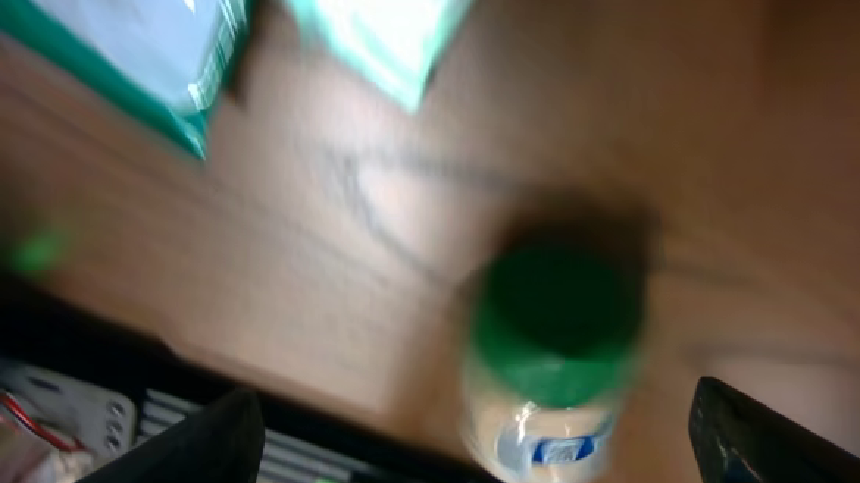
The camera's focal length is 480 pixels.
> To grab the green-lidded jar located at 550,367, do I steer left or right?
Right.
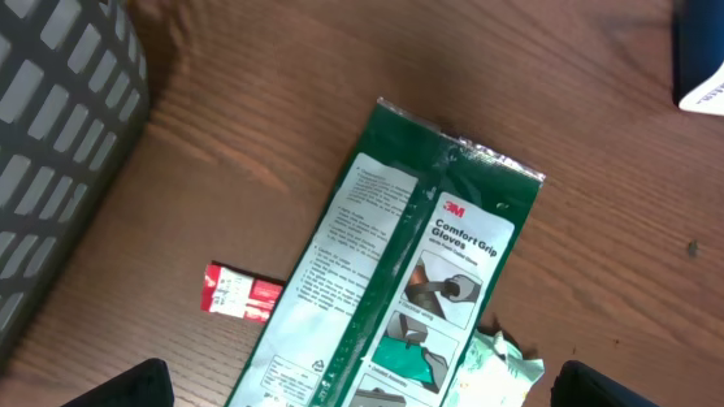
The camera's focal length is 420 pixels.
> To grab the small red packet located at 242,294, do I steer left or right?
Left.
